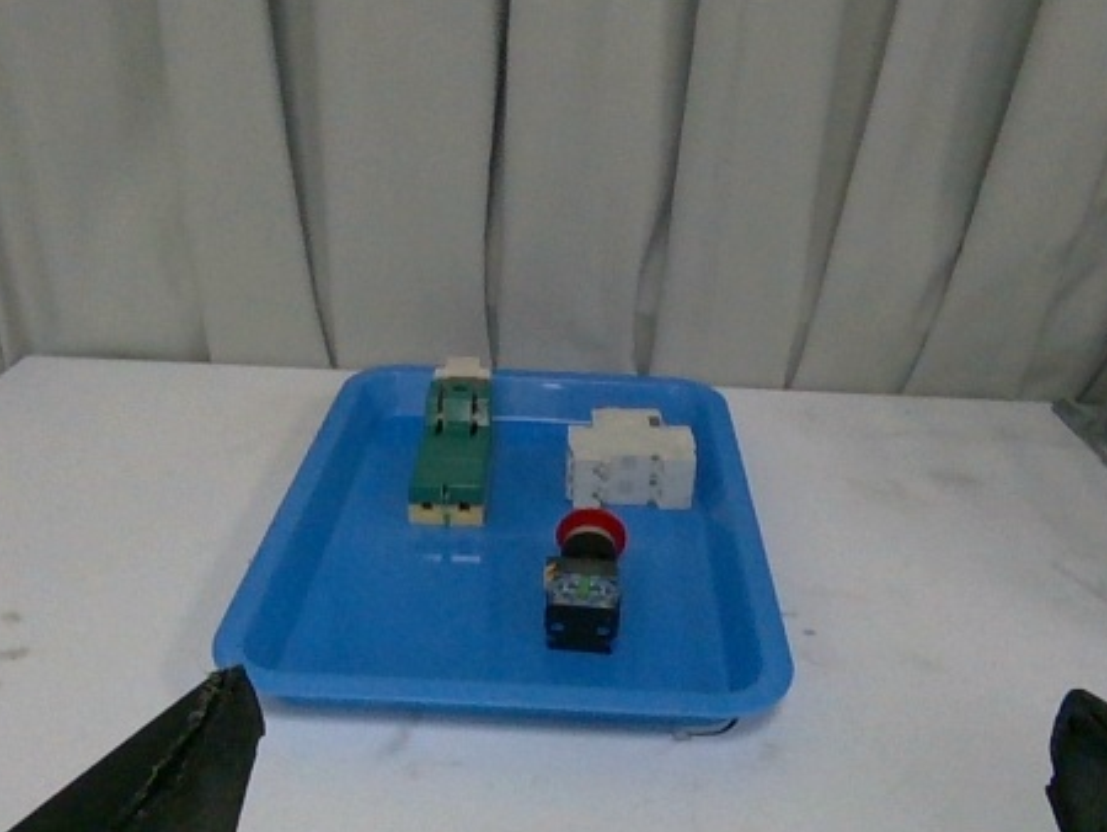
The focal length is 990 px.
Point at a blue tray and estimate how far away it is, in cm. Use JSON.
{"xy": [372, 609], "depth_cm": 51.4}
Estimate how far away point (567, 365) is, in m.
0.726
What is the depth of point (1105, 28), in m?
0.583
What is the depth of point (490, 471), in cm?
63.7
